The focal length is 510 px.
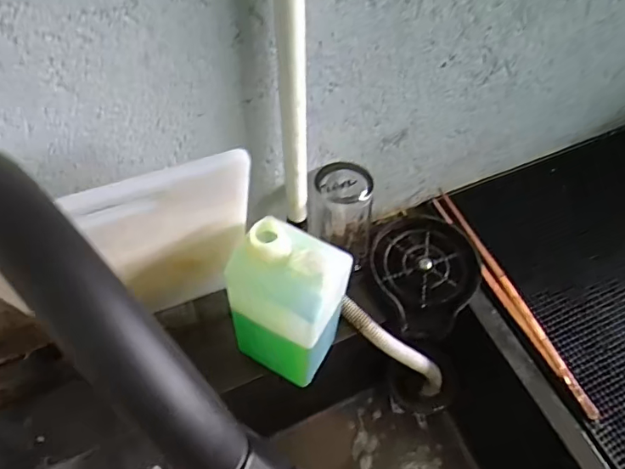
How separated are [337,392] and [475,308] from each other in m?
0.268

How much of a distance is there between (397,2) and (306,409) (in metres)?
0.571

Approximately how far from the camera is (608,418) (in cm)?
52.6

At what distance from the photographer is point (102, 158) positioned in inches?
15.20

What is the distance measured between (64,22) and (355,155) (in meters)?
0.305

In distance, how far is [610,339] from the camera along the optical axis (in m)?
0.573

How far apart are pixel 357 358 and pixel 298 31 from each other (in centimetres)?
52.6

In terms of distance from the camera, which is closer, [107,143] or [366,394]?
[107,143]

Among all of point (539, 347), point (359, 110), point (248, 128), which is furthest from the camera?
point (539, 347)

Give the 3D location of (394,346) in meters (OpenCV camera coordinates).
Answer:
(0.090, 0.123, 0.558)

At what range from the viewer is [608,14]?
0.537m

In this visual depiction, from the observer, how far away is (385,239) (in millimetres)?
613

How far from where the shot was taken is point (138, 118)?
14.63 inches

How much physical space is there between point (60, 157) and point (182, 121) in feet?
0.302

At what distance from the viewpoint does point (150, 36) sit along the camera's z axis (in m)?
0.326

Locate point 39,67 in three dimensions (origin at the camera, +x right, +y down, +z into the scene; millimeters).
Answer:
(-166, -102, 308)

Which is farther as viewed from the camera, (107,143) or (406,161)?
(406,161)

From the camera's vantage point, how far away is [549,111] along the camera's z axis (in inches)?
25.13

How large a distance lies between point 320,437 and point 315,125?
46.8 cm

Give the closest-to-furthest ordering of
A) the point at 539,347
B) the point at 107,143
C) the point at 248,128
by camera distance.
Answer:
the point at 107,143 < the point at 248,128 < the point at 539,347

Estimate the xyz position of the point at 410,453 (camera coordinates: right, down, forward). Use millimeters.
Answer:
(136, 302, 699)

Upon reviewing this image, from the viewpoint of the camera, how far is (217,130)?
1.358 ft

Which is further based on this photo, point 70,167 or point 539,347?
point 539,347
